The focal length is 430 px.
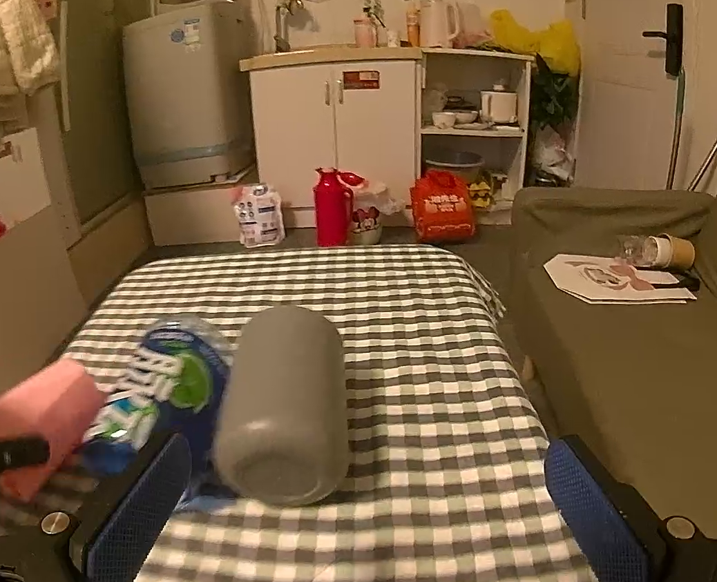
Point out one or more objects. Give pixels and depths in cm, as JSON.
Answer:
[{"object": "grey cylinder", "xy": [287, 406], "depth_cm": 19.6}, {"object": "blue-labelled bottle", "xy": [170, 386], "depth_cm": 20.9}, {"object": "checkered tabletop", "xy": [411, 571], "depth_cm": 17.3}]

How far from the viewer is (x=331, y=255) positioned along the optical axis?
1.578 feet

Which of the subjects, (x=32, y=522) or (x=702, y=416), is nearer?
(x=32, y=522)

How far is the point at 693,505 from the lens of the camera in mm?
347

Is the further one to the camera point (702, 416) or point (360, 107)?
point (360, 107)

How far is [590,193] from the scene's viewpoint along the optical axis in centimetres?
89.9

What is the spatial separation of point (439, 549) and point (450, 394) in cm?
11.8

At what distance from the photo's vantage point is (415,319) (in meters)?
0.363

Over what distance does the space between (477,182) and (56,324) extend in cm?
186.3

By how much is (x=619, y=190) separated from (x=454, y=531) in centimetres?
99.4

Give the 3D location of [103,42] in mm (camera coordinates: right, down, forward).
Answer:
(-1111, -1095, 1377)

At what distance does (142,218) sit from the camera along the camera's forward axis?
185.0 cm

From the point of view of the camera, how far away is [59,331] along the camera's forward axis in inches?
48.17

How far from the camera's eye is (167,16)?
137.4 centimetres

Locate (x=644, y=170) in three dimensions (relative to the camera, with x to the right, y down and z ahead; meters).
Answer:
(1.049, -0.461, 1.273)

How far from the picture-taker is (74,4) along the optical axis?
111.3cm

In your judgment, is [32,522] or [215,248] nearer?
[32,522]

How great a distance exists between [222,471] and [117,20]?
83.23 inches
